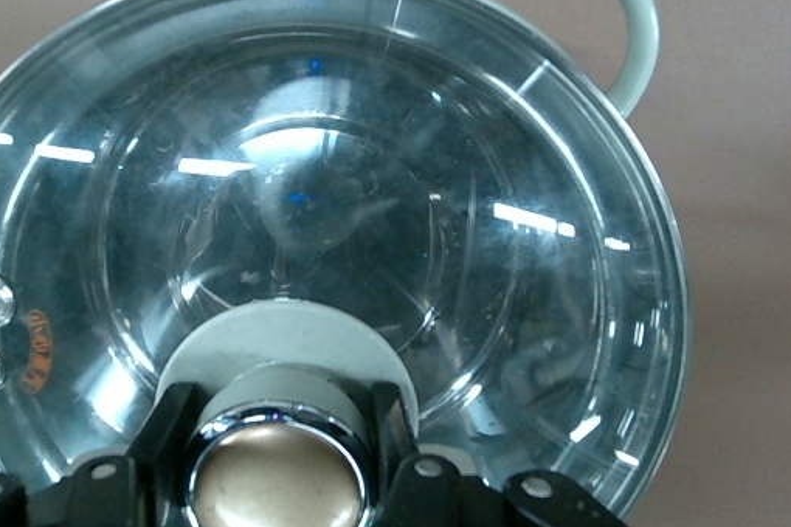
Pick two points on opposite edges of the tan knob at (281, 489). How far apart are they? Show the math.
Physical size ≈ 3.7 cm
Edge pixels: (193, 489), (360, 489)
Size in pixels = 360 − 193 = 167 px
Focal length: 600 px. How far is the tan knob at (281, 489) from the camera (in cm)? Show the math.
Distance = focal length × physical size / size in pixels = 600 × 3.7 / 167 = 13.3 cm
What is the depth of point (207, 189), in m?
0.22
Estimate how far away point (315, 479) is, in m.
0.13
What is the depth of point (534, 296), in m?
0.21
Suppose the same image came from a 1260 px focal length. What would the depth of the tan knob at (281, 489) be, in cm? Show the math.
Distance = focal length × physical size / size in pixels = 1260 × 3.7 / 167 = 27.9 cm
